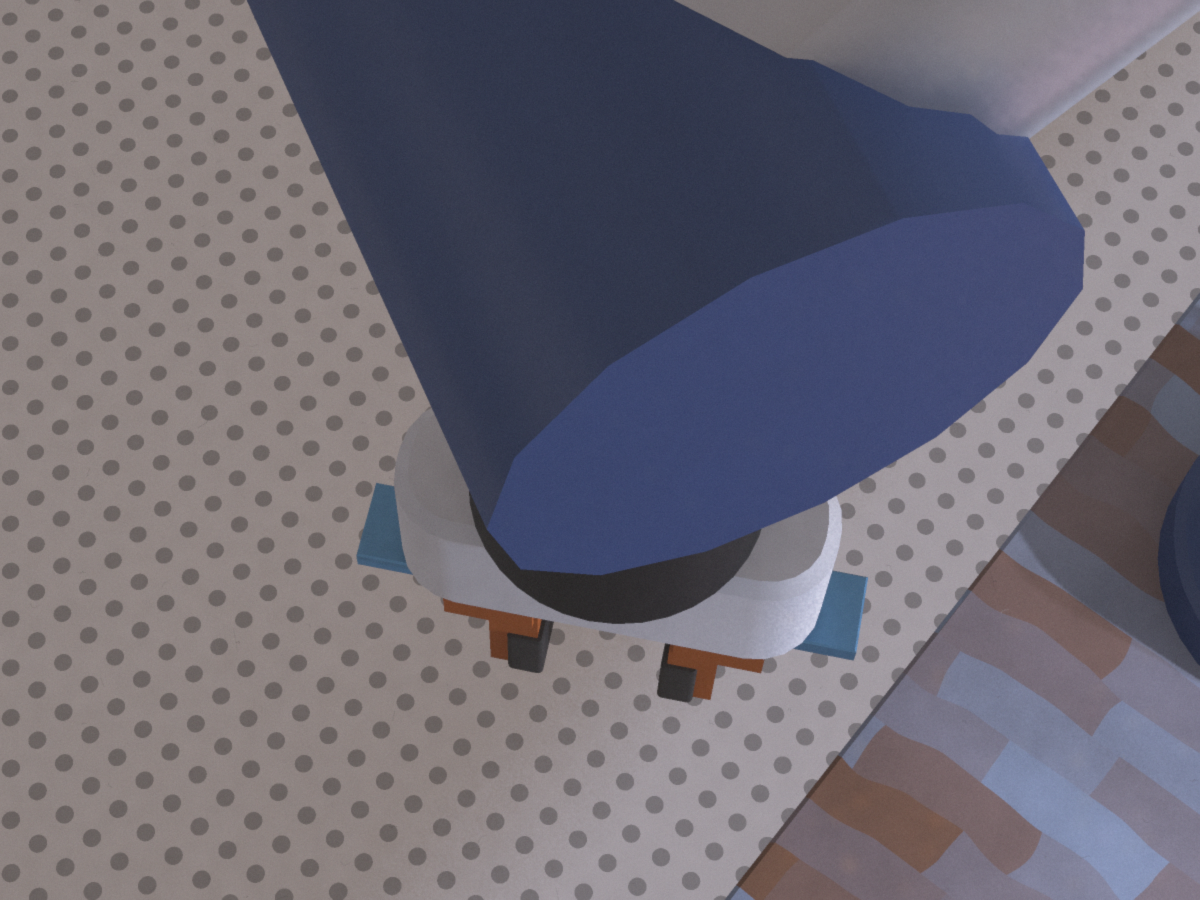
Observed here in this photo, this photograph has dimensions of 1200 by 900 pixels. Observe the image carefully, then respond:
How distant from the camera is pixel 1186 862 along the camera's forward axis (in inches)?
33.90

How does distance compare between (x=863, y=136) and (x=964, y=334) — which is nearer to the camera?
(x=863, y=136)

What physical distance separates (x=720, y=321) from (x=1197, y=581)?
2.005 ft

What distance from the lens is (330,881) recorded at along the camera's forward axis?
176.4cm

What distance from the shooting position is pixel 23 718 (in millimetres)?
1818

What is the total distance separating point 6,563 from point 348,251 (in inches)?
16.19

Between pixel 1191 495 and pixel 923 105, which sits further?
pixel 1191 495

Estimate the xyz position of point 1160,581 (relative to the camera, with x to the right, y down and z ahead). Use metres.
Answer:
(0.230, 0.054, 0.903)

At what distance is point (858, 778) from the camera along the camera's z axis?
2.868 ft

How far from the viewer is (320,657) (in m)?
1.84

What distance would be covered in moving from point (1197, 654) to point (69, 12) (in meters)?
1.51

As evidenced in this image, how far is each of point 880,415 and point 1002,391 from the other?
1.61 metres

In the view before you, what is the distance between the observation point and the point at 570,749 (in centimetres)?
180.9

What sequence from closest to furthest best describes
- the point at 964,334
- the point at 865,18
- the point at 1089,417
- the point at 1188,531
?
the point at 865,18, the point at 964,334, the point at 1188,531, the point at 1089,417

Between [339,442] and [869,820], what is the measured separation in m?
1.11

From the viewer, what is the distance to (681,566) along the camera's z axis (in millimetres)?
453

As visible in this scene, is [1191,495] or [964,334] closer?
[964,334]

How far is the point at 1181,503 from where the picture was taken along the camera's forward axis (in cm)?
88.7

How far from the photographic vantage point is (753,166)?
0.30 metres

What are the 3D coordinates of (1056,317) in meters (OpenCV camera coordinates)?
(0.075, -0.022, 0.361)

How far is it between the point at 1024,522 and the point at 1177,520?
0.213ft

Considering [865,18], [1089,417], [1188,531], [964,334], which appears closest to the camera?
[865,18]

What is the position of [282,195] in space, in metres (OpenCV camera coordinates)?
(-0.292, -0.234, 2.019)
